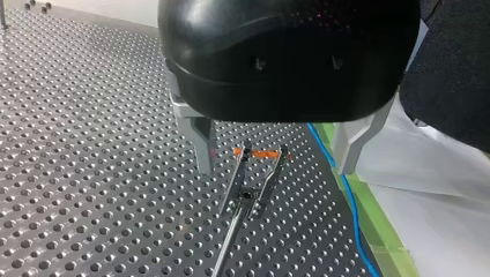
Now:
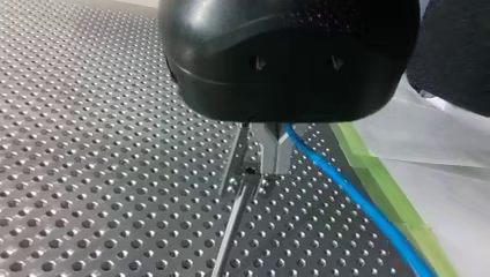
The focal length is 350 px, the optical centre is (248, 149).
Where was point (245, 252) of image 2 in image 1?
[239, 263]
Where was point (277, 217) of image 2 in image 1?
[270, 234]
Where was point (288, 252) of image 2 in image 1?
[277, 265]
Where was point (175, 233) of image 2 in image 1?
[179, 243]
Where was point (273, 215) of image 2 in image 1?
[266, 231]
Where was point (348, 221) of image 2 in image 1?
[334, 240]
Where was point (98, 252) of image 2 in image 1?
[113, 256]
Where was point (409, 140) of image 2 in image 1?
[398, 167]
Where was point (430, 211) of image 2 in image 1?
[410, 235]
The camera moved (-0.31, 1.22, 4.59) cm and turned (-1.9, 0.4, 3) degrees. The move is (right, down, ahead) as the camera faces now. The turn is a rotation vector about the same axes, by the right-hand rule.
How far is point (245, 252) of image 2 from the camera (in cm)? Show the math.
In image 1: (239, 263)
Lens distortion: small
Corrected for the turn = (239, 263) rotated by (1.9, -0.4, -3) degrees = (242, 251)
Parallax in x = 242 - 245 = -3 px, too small to triangulate
Depth by eye ~ 30.8 cm
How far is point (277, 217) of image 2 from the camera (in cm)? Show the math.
In image 1: (270, 234)
Lens distortion: small
Corrected for the turn = (270, 234) rotated by (1.9, -0.4, -3) degrees = (271, 221)
Parallax in x = 271 - 277 = -6 px, too small to triangulate
Depth by eye ~ 34.9 cm
